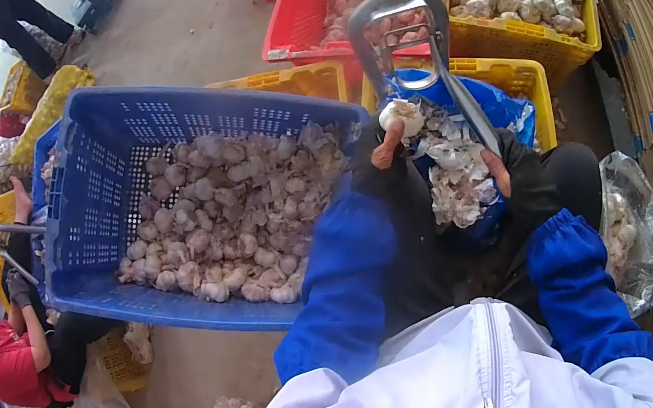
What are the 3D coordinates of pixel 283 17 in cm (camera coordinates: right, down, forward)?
(-12.6, -49.1, 79.3)

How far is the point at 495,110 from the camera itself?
50.3 cm

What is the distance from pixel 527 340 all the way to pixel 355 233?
0.752 ft

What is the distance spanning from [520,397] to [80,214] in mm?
706

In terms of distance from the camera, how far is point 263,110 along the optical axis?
0.612 meters

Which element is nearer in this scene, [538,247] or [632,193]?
[538,247]

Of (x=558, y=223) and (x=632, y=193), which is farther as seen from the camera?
(x=632, y=193)

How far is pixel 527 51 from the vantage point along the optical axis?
2.198 feet

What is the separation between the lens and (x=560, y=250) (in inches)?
12.40

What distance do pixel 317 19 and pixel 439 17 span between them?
28.16 inches

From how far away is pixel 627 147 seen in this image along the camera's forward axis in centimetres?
59.1

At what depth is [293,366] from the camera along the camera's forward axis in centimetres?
33.9

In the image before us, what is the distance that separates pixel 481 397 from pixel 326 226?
0.881 ft

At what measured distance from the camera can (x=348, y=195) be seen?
421 mm

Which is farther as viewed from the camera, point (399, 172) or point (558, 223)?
point (399, 172)

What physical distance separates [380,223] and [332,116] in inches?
10.75

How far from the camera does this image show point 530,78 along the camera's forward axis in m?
0.583

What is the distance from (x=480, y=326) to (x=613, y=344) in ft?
0.593

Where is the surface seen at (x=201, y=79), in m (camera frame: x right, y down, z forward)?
(-0.504, -0.489, 1.210)

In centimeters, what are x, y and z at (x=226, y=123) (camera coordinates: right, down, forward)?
(-21.2, -16.8, 67.9)

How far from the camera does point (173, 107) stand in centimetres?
58.5
